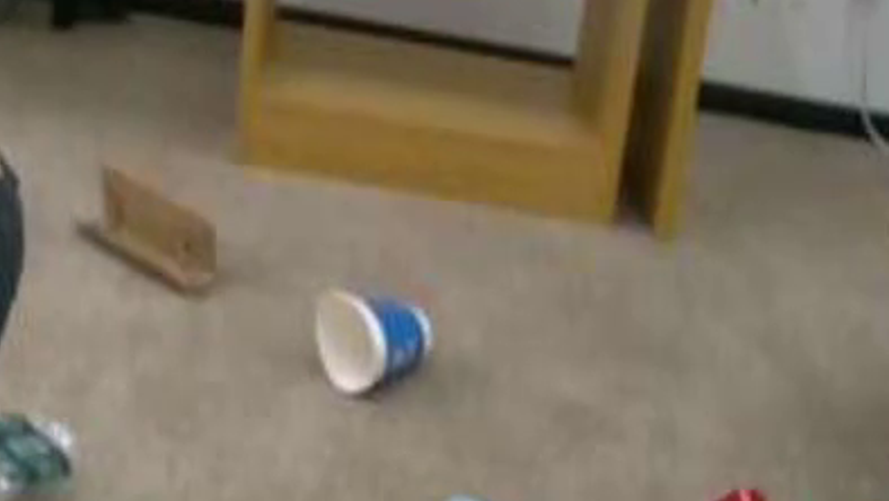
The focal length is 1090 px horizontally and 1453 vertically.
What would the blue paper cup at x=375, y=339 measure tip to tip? approx. 12.5 centimeters
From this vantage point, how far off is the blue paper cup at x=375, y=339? approx. 116.1 centimeters
